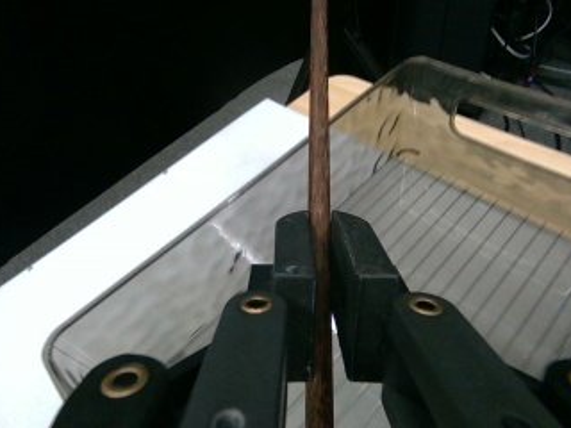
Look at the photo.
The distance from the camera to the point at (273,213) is 228 mm.
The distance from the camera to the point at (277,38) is 1261 mm.
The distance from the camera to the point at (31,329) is 253 mm.
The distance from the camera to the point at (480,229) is 247 mm.
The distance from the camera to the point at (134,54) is 963 mm.
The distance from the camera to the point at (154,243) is 286 mm.
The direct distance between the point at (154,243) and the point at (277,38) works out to 1145 mm.
